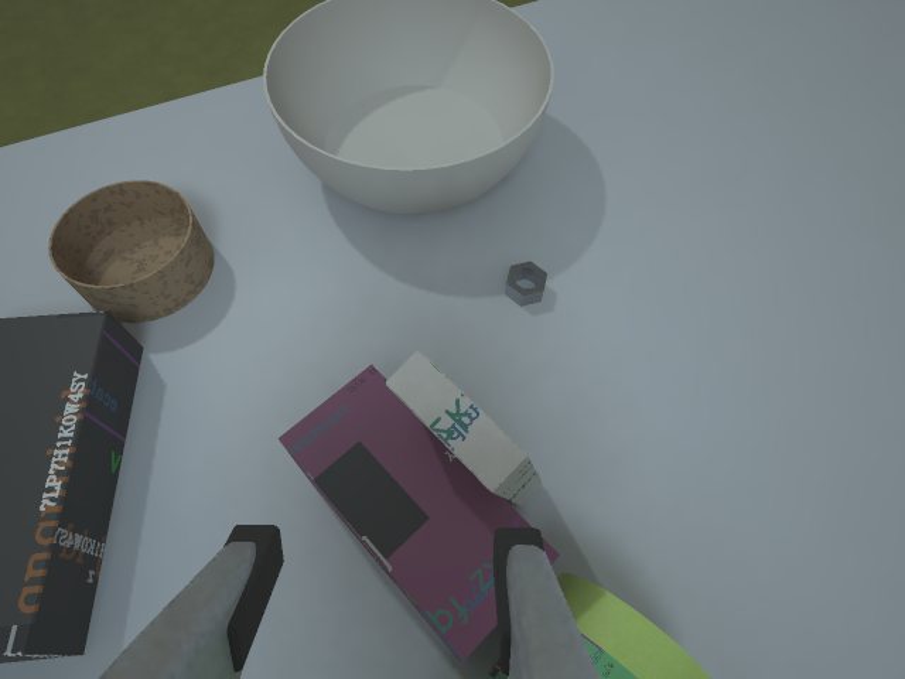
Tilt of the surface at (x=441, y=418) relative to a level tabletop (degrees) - 16 degrees
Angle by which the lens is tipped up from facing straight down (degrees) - 29 degrees
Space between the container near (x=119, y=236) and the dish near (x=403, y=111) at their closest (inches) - 2 inches
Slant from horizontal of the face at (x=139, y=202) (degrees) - 90 degrees
